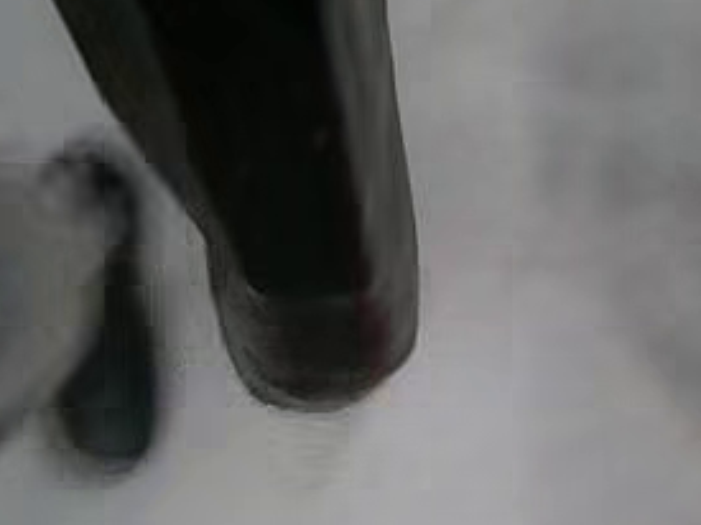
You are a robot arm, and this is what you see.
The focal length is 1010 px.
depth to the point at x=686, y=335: 0.67 metres.
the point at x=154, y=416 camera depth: 0.60 metres.
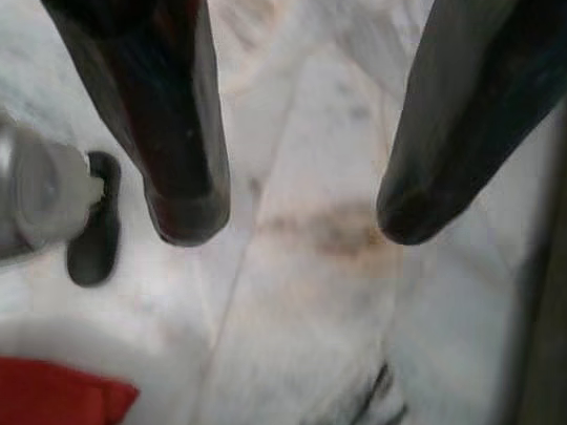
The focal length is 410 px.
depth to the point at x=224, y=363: 0.61 metres.
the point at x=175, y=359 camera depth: 0.60 metres.
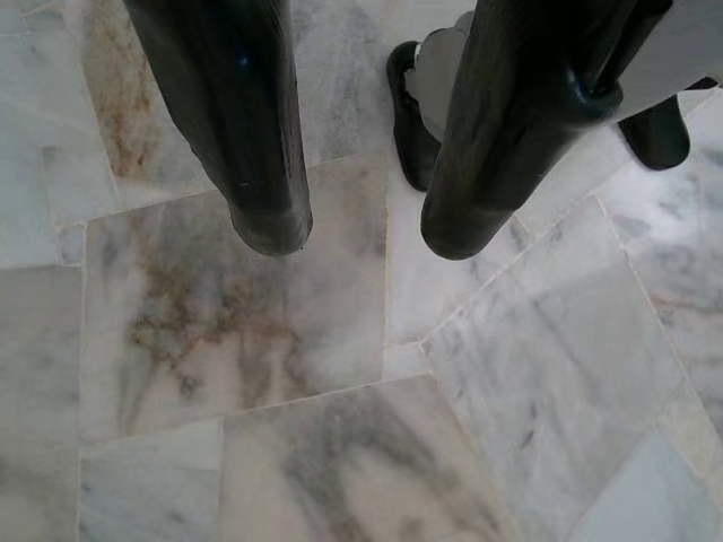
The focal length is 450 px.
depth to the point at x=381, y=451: 0.64 metres.
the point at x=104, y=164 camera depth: 0.61 metres.
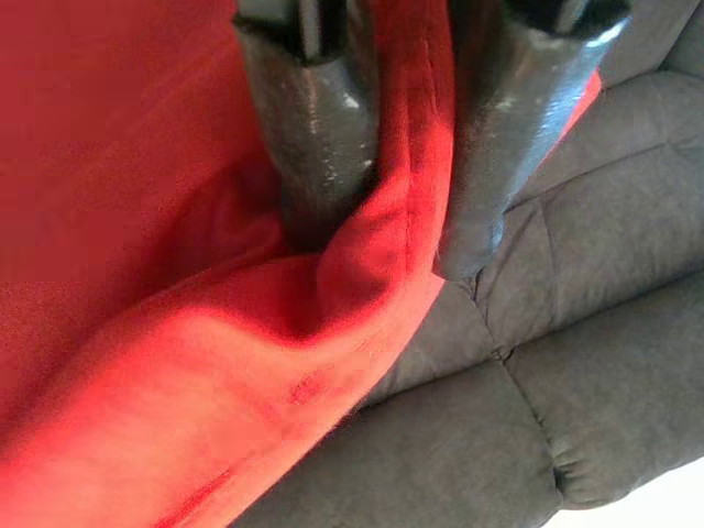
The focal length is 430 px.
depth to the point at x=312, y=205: 0.06 metres.
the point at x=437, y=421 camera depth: 0.55 metres.
